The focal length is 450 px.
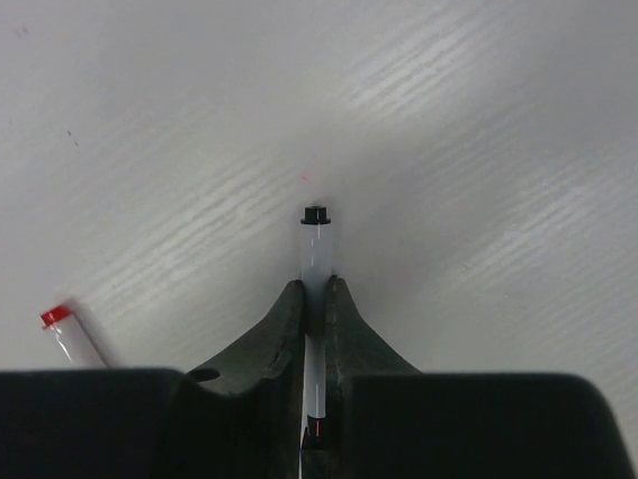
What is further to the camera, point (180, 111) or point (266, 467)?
point (180, 111)

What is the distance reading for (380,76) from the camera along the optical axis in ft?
0.449

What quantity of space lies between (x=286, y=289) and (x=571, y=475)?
10.7cm

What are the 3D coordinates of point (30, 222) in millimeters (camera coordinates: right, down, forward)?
(-97, -6, 152)

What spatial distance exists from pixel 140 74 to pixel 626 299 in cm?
17.7

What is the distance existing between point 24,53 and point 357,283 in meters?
0.129

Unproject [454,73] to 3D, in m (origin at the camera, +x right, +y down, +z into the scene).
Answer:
(0.042, -0.051, 0.135)

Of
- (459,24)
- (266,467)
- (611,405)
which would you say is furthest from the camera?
(611,405)

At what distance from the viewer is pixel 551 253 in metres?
0.146

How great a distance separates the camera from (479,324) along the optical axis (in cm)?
15.2

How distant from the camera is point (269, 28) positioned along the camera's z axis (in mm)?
136

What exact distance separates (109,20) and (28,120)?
4.2cm

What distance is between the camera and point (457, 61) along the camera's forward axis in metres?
0.135

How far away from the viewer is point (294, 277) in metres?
0.151

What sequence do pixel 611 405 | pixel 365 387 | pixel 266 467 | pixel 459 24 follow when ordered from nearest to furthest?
pixel 365 387 < pixel 266 467 < pixel 459 24 < pixel 611 405

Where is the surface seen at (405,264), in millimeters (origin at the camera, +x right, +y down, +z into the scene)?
(29, 8, 149)

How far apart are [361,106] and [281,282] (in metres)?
0.063

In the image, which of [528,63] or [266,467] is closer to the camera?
[266,467]

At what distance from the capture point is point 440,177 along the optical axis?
14.2 centimetres

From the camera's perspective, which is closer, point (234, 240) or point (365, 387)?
point (365, 387)

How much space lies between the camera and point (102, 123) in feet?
0.473

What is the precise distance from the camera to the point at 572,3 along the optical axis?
129 mm

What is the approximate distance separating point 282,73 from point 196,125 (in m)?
0.032
